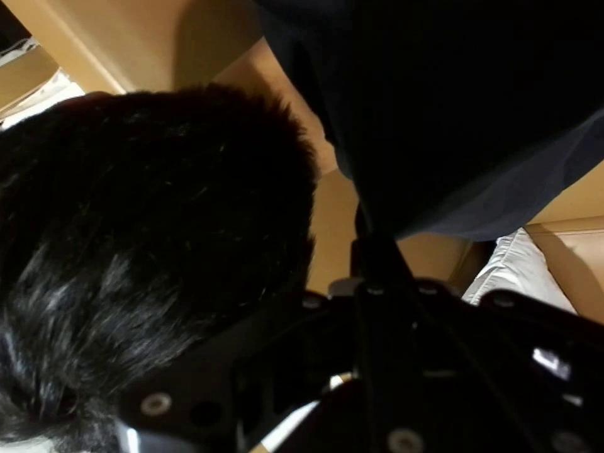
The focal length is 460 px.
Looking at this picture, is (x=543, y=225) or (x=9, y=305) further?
(x=543, y=225)

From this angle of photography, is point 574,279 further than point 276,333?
Yes

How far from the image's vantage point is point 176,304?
198 millimetres

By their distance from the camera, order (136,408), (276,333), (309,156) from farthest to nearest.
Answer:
(309,156) > (276,333) > (136,408)

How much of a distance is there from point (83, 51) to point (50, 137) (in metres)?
0.611

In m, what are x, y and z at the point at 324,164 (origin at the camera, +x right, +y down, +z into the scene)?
(0.015, -0.043, 0.320)

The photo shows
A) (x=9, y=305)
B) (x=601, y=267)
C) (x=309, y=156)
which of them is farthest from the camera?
(x=601, y=267)

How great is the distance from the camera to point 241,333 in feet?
0.351

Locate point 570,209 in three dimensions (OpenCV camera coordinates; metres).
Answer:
(0.561, -0.035, 0.976)

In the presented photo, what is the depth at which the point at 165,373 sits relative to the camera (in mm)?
94

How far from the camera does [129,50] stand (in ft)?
2.363

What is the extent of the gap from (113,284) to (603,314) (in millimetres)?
1202

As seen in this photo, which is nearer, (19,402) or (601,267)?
(19,402)

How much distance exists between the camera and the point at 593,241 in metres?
0.989

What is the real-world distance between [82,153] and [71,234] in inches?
1.48

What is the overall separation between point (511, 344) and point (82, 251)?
0.165 meters

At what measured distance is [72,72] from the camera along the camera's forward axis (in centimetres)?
77.8

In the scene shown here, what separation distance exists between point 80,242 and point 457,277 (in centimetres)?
105.7

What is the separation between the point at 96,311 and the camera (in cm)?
19.2

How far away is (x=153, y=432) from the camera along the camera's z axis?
0.079 meters

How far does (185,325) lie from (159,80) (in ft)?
2.100

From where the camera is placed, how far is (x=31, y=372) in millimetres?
196

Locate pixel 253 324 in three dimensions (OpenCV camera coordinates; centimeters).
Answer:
(-1.2, 2.4, 11.1)
